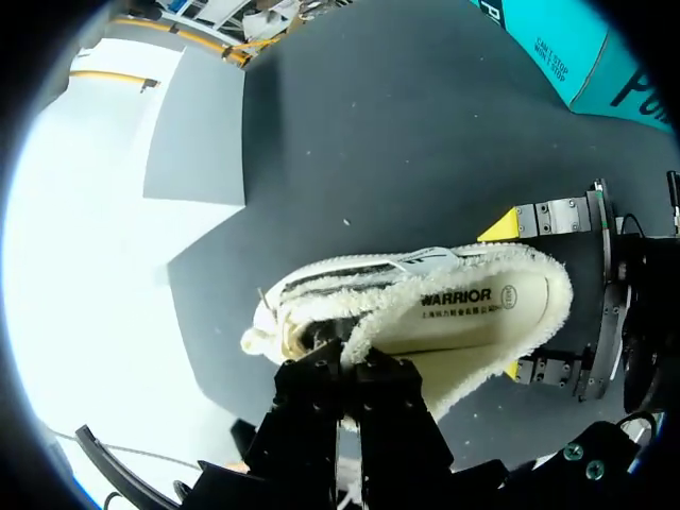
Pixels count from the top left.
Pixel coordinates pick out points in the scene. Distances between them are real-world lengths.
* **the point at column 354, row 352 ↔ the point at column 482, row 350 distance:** 9.5 centimeters
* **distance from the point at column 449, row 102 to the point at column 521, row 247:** 13.5 centimeters
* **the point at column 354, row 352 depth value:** 9.0 centimeters
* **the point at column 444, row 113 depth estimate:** 14.9 centimeters
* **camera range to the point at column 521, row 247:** 11.2 centimeters
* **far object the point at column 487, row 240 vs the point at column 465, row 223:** The point at column 465, row 223
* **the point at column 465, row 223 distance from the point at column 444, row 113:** 9.9 centimeters
